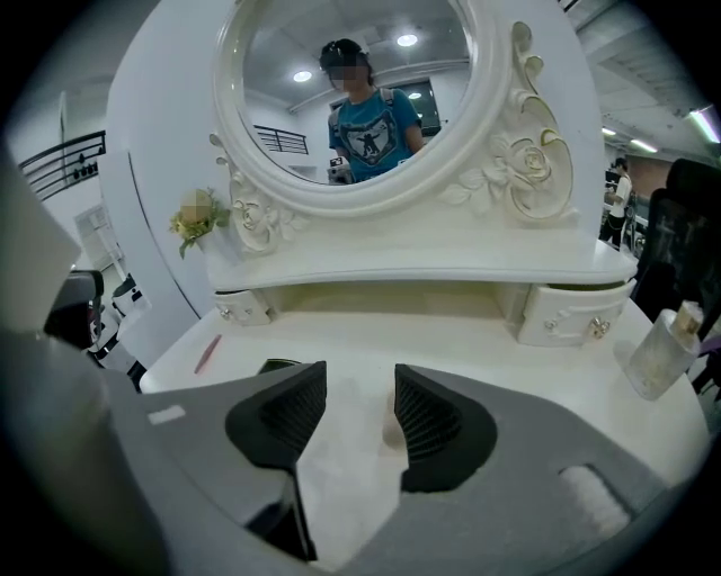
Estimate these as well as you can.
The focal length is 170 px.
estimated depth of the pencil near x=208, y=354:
9.7 inches
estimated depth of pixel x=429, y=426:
2.4 inches
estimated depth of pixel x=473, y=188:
7.5 inches
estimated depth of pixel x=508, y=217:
7.5 inches
